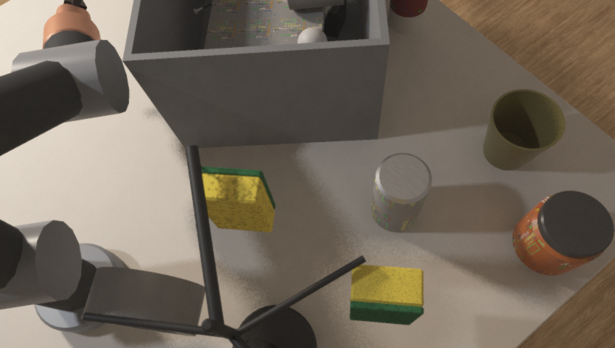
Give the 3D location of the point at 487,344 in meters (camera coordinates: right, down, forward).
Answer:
(0.225, 0.212, 0.571)

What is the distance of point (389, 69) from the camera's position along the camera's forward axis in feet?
2.451

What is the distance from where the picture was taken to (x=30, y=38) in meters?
0.836

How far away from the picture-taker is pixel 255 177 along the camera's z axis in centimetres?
37.2

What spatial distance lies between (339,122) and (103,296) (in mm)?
377

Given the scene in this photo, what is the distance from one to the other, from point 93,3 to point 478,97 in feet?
2.341

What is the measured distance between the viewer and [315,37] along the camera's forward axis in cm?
59.1

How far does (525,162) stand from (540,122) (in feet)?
0.196

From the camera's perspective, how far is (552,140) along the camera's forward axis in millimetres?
594

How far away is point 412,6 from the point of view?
715 mm

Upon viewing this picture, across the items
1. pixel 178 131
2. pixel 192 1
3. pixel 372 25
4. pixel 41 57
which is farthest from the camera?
pixel 192 1

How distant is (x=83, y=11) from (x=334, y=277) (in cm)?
53.1

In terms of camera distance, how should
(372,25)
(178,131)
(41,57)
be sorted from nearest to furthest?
(41,57) < (372,25) < (178,131)

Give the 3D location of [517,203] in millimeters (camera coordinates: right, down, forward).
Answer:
(294, 41, 640)

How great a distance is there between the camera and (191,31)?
29.45 inches

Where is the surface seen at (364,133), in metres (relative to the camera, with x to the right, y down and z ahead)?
(0.085, -0.060, 0.680)

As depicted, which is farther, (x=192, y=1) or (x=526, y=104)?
(x=192, y=1)

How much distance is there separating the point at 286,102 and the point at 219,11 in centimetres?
19.7

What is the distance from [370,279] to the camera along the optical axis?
0.391m

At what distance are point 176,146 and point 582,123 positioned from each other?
2.031 ft

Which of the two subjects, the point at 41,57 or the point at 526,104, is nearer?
the point at 41,57

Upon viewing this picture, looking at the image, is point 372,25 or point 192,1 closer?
point 372,25

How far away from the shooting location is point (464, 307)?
1.936 ft
